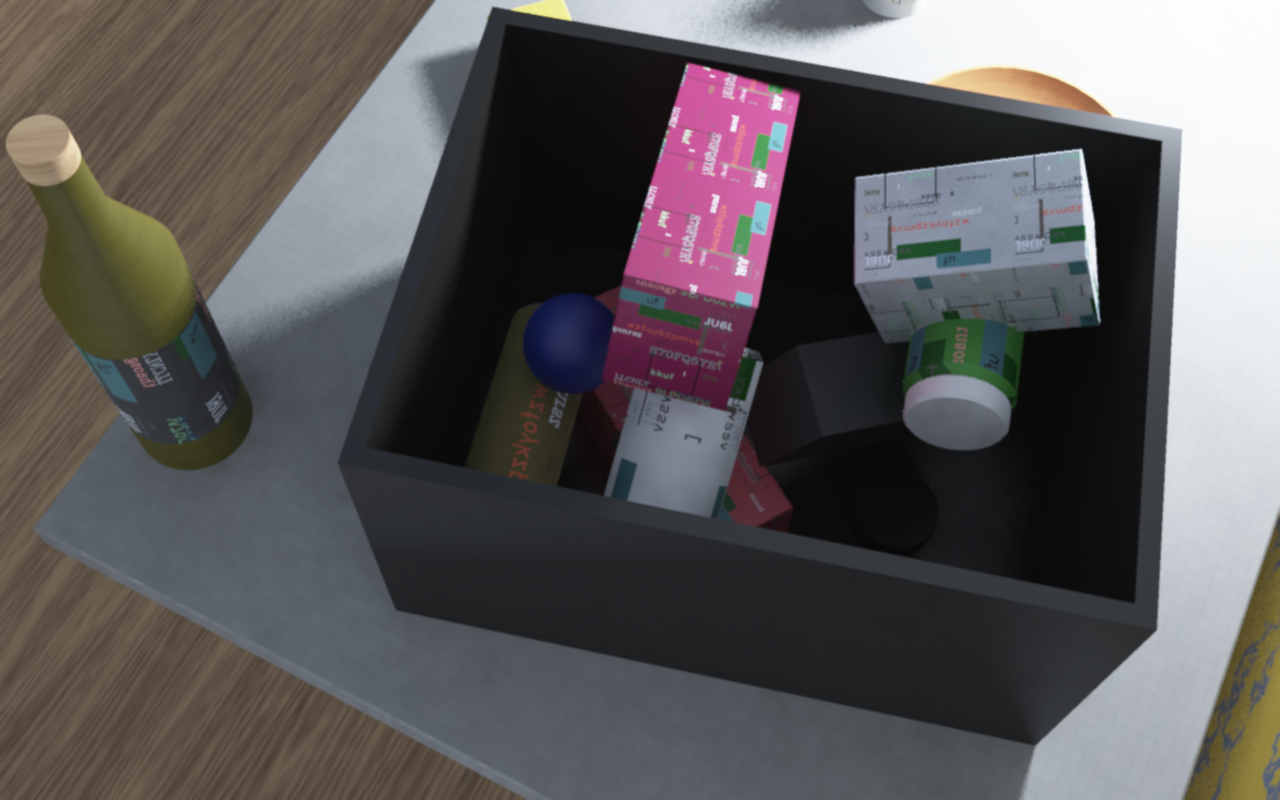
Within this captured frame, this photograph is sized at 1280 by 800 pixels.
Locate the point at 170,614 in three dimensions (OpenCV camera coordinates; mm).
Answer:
(-517, 236, 1609)

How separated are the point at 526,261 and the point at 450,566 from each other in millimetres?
286

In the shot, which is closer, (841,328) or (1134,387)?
(1134,387)

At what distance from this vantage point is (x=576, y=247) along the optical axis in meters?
1.035

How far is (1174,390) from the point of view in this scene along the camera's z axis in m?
0.995

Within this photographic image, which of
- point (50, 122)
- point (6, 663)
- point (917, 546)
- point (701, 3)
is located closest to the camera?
point (50, 122)

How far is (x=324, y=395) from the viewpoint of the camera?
38.63 inches

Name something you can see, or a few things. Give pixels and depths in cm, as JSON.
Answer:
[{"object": "ball", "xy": [568, 343], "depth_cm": 80.0}]

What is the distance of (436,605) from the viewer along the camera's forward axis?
34.91 inches

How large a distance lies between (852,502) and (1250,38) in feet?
1.729

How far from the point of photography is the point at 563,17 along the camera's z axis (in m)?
1.085

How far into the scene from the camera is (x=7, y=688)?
5.143 ft

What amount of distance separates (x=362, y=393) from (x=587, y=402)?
0.738 ft

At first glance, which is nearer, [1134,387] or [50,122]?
[50,122]

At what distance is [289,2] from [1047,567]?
1.485 meters

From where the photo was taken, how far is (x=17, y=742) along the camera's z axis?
154.1 centimetres

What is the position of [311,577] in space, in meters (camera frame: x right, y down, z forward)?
(-0.207, 0.112, 0.922)

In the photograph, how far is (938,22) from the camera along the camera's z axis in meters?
1.140
